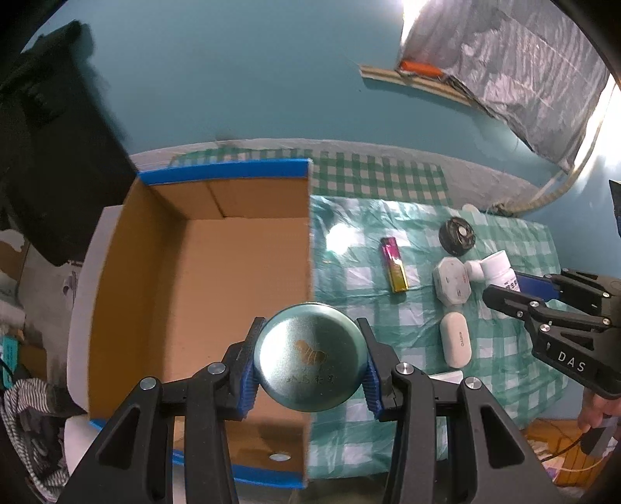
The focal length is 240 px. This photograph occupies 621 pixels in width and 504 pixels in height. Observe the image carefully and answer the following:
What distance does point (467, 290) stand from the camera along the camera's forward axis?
0.901 ft

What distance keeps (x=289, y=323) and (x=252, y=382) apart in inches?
1.11

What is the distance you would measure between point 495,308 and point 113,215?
0.568 meters

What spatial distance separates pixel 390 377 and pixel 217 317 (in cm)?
25.0

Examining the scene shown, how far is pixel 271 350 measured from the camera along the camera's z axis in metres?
0.085

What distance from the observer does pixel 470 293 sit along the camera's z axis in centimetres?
27.3

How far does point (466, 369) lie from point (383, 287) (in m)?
0.173

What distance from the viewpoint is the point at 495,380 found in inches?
9.35

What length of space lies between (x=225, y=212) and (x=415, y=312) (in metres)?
0.294

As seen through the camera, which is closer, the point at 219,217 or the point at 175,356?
the point at 175,356

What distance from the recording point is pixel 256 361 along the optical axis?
8.4 cm

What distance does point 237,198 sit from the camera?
0.948 feet

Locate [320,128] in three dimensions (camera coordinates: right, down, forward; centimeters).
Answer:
(4.2, -47.0, 74.9)

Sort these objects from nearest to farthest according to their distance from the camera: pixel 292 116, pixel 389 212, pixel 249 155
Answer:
pixel 389 212
pixel 292 116
pixel 249 155

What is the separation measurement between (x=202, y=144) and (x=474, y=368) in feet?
3.509

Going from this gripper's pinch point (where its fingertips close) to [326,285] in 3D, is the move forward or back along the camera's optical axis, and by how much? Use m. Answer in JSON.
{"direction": "forward", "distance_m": 0.166}

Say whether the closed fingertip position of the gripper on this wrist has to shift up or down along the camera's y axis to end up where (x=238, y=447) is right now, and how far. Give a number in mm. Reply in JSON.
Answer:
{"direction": "down", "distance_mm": 158}

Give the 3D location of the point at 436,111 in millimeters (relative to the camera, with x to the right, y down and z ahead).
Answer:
(432, -507, 603)

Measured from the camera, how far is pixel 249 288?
29.2cm

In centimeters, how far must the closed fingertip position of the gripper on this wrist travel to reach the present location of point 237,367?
5.9

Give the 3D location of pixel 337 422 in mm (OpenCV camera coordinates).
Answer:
(33, 188, 230)

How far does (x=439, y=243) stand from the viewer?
325mm

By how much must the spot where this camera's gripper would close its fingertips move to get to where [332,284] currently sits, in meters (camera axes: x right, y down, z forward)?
(0.029, -0.006, 0.167)

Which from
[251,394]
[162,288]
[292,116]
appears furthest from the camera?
[292,116]

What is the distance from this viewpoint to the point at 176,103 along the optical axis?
612 mm

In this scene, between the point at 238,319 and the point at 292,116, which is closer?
the point at 238,319

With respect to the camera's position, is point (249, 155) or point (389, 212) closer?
point (389, 212)
